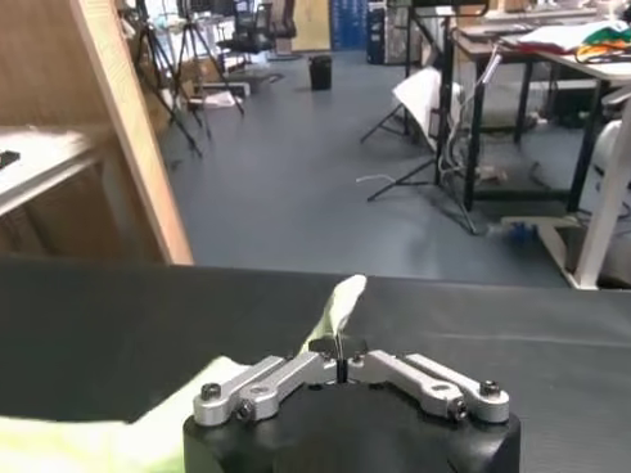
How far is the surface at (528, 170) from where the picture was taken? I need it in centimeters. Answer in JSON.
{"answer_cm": 250.4}

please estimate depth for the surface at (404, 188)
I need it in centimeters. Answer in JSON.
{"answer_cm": 241.5}

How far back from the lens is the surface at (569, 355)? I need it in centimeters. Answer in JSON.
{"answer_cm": 31.3}

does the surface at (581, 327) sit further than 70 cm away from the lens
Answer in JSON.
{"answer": false}

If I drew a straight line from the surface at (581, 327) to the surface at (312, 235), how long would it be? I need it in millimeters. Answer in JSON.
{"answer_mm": 1733}

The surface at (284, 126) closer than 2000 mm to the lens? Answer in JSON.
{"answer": false}

